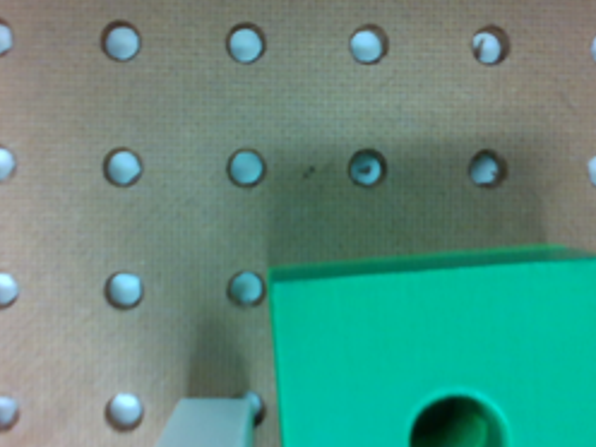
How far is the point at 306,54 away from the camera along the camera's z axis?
0.152 meters

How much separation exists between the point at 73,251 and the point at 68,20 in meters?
0.046

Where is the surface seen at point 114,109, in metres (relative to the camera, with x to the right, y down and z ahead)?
(-0.037, -0.023, 0.150)

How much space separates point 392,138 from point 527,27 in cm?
3.6

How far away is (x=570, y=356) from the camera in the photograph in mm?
126

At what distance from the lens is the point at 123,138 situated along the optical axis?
0.494 ft

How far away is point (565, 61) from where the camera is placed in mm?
156

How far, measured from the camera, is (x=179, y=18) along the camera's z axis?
15.0 centimetres

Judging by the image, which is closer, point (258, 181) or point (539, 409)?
point (539, 409)

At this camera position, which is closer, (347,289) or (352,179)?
(347,289)

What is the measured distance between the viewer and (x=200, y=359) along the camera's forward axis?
15.4 cm

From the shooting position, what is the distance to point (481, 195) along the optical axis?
0.156 metres

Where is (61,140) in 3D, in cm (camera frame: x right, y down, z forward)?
(-4.8, -1.7, 15.0)

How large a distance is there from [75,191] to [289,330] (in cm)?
5.7

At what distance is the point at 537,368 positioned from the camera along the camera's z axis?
126 mm

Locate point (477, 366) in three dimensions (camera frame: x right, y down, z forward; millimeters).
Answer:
(30, 24, 125)

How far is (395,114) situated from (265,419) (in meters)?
0.070

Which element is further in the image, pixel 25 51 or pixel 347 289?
pixel 25 51

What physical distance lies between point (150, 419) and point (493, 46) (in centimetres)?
10.6

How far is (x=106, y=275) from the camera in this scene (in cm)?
15.2

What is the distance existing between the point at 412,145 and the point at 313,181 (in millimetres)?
22
